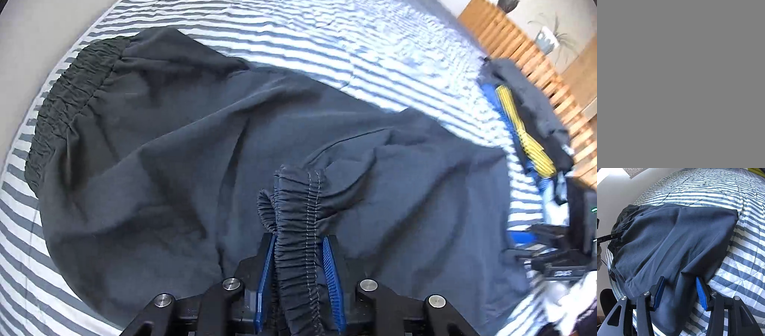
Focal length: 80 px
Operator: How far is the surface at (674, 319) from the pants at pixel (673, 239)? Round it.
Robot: Close to 14 cm.
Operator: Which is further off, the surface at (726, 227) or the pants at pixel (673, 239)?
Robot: Farther: the pants at pixel (673, 239)
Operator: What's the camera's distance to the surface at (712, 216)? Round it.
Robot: Roughly 13 cm from the viewpoint.
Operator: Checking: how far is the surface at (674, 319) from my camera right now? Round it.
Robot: Looks like 9 cm.
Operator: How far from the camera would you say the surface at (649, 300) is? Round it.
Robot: The depth is 7 cm.
